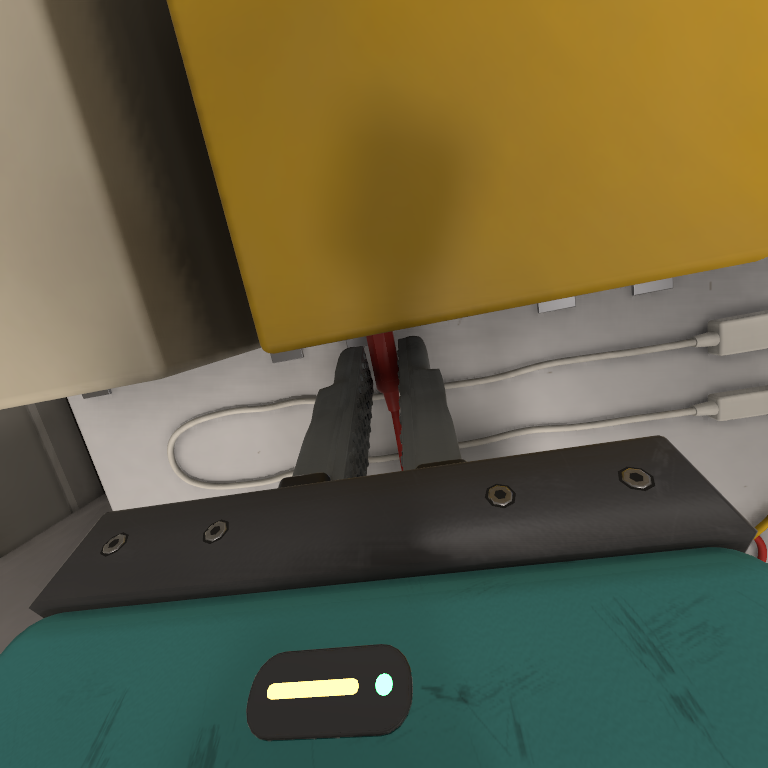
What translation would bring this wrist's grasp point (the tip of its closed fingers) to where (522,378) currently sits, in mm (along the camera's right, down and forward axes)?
(73, 7, 36)

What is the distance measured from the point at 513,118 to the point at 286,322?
2.71 inches

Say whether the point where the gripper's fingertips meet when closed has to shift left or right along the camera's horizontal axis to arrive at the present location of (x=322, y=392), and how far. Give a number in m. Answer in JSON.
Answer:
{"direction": "left", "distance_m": 0.022}

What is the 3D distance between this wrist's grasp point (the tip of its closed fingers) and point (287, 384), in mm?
73

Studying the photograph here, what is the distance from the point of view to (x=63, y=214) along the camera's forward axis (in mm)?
77

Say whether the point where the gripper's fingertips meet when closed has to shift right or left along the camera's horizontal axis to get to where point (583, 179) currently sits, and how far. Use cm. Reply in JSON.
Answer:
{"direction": "right", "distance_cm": 4.3}

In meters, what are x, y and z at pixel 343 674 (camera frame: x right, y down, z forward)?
(-0.005, 0.033, 0.041)

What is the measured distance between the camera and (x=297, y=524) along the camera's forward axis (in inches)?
2.42

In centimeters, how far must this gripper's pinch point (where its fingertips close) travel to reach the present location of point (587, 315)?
10.8

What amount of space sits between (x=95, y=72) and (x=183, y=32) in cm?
2.2

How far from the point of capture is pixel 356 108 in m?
0.078

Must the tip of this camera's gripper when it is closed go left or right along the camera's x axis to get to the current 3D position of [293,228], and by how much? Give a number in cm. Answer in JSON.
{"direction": "left", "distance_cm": 2.2}

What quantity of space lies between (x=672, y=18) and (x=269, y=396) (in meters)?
0.197

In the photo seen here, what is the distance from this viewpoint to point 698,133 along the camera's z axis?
74 mm

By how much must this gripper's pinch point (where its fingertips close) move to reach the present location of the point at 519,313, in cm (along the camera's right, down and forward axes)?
(6.9, -2.7, 2.8)

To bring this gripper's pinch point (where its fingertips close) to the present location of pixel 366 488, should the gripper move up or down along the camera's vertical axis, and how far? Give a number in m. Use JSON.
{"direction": "down", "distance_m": 0.029}

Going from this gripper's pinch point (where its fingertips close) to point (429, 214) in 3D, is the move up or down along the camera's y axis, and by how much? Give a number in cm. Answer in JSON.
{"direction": "up", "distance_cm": 3.0}

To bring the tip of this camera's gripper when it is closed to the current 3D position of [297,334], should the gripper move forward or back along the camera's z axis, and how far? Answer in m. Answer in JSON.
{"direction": "back", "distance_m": 0.061}

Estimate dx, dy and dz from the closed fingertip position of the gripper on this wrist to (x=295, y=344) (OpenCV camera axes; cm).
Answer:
(-2.4, -0.1, -6.0)

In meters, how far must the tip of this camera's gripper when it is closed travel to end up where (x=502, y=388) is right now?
0.075
